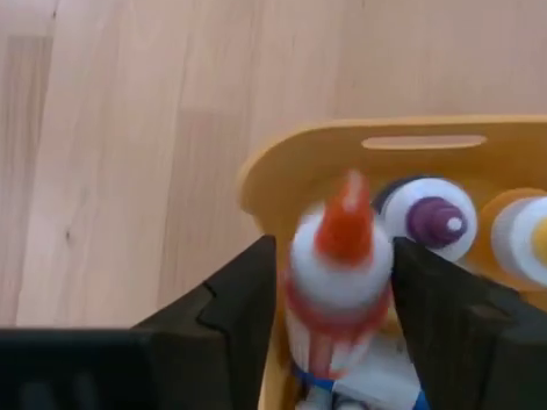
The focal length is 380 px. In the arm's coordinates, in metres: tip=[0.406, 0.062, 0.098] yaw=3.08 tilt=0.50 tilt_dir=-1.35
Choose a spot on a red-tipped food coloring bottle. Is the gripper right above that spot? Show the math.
Red-tipped food coloring bottle: pixel (338, 253)
Spot straight below the gripper: (330, 264)
Gap right in the picture ≈ 0.004 m
Gap up in the picture ≈ 0.003 m
Picture right, in the arm's axes = (cos(yaw), sin(yaw)) = (cos(3.08), sin(3.08)) = (-0.998, 0.062)
Picture up, in the arm's axes = (-sin(yaw), cos(yaw)) = (-0.062, -0.998)
Move = gap right × picture right + gap up × picture up = 0.004 × (-0.998, 0.062) + 0.003 × (-0.062, -0.998) = (-0.004, -0.003) m
Target = tip + move = (0.406, 0.062) + (-0.004, -0.003) = (0.402, 0.059) m
Distance to move = √((-0.004)² + (-0.003)²) = 0.005 m
Lined up (within 0.02 m)? 0.005 < 0.02, so yes
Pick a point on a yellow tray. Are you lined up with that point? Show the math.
Yellow tray: pixel (271, 166)
Spot straight below the gripper: (330, 264)
Gap right in the picture ≈ -0.025 m
Gap up in the picture ≈ 0.038 m
Picture right, in the arm's axes = (cos(yaw), sin(yaw)) = (cos(3.08), sin(3.08)) = (-0.998, 0.062)
Picture up, in the arm's axes = (-sin(yaw), cos(yaw)) = (-0.062, -0.998)
Move = gap right × picture right + gap up × picture up = -0.025 × (-0.998, 0.062) + 0.038 × (-0.062, -0.998) = (0.023, -0.039) m
Target = tip + move = (0.406, 0.062) + (0.023, -0.039) = (0.429, 0.023) m
Distance to move = √(0.023² + (-0.039)²) = 0.045 m
Lined up (within 0.02 m)? 0.045 ≥ 0.02, so no
